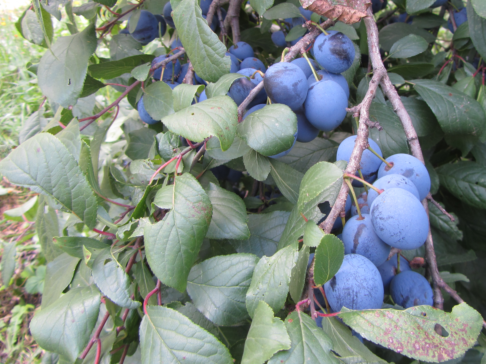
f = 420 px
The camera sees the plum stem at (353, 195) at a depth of 21.4 cm.
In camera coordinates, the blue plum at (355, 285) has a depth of 20.0 cm.
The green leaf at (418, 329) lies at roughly 17.7 cm from the camera.
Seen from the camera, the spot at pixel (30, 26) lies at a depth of 35.5 cm.
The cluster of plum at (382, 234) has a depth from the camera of 21.3 cm.
